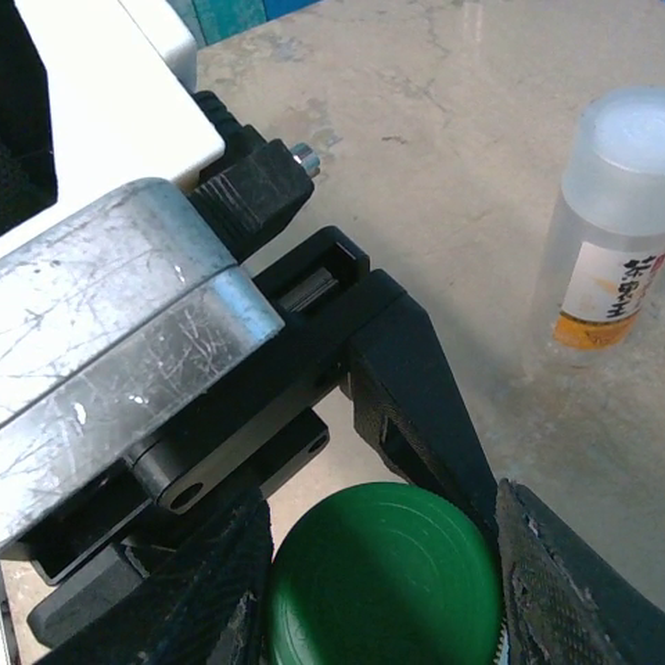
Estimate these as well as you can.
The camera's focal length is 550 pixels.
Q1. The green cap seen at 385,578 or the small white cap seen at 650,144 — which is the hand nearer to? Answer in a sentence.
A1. Between the green cap seen at 385,578 and the small white cap seen at 650,144, the closer to the fingers is the green cap.

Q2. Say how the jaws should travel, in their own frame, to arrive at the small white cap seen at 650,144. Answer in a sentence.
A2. Measured from the fingertips in the gripper's own frame, the small white cap seen at 650,144 lies 10.5 cm right, 3.9 cm up and 15.5 cm forward.

